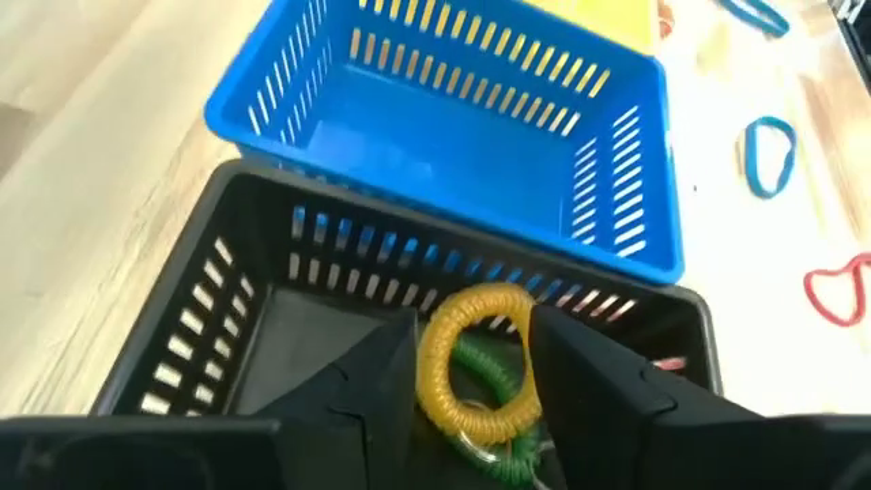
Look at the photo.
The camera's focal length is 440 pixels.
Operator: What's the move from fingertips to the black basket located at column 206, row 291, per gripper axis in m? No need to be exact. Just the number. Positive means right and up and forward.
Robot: (-0.07, 0.00, 0.01)
